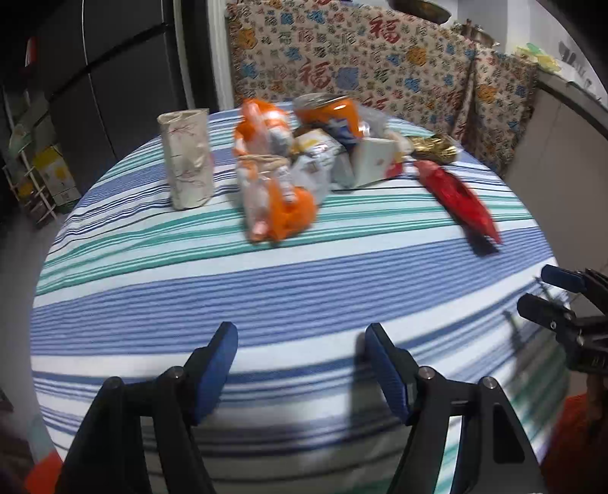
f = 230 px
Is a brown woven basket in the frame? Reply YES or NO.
NO.

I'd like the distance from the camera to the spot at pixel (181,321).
Roughly 11.9 cm.

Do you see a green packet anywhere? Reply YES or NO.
NO.

